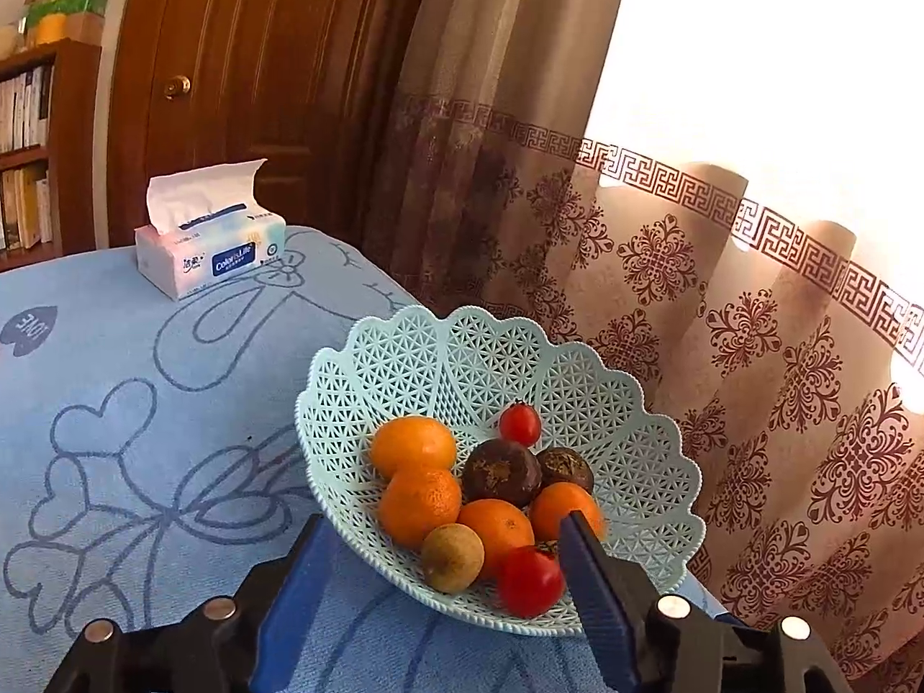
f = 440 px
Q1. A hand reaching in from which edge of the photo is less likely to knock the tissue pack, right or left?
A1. right

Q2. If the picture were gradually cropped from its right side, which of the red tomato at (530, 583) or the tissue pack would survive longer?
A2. the tissue pack

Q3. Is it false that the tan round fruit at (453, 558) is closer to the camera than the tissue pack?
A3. no

